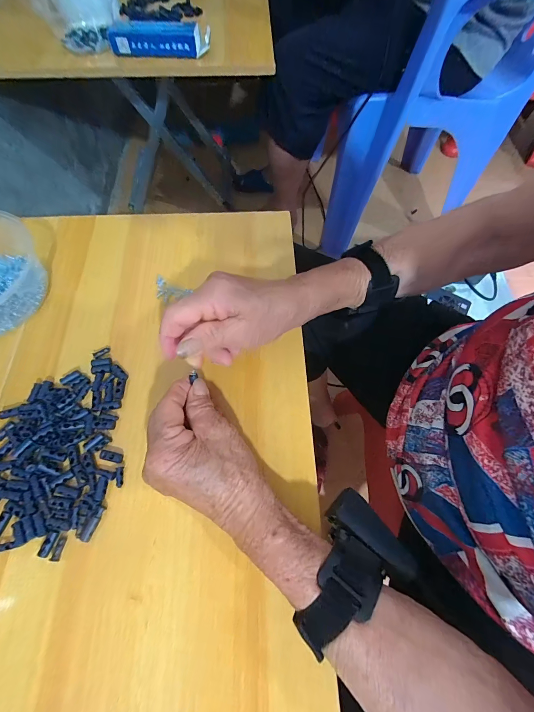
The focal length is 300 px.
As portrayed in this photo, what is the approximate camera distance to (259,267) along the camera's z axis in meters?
0.354

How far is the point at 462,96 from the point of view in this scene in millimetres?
627

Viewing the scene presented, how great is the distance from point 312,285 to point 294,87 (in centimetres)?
57.5

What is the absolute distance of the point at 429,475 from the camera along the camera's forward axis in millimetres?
276

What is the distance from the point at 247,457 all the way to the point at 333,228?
2.904ft

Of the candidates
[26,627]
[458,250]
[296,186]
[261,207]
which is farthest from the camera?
[261,207]

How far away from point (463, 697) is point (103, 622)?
231 mm

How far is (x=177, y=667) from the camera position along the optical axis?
0.209 m

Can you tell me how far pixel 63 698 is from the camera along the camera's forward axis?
0.201 metres

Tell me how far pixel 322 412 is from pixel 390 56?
73.0cm

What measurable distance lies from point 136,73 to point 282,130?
0.982ft

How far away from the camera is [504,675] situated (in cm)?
17.5

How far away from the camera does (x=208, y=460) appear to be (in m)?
0.205

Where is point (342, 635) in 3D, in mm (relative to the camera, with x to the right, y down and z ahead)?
(44, 164, 176)

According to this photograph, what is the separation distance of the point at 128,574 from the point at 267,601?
0.108m

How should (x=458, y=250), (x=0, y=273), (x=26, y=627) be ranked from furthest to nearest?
(x=0, y=273), (x=458, y=250), (x=26, y=627)

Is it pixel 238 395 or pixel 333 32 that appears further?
pixel 333 32

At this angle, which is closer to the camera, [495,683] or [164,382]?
[495,683]

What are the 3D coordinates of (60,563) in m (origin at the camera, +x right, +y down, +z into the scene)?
(-0.157, 0.157, 0.228)

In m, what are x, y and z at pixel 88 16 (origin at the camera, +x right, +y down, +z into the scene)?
(-0.305, -0.581, 0.515)

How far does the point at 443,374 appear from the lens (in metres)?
0.312

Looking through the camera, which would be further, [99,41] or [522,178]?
[522,178]

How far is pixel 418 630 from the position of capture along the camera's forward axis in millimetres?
176
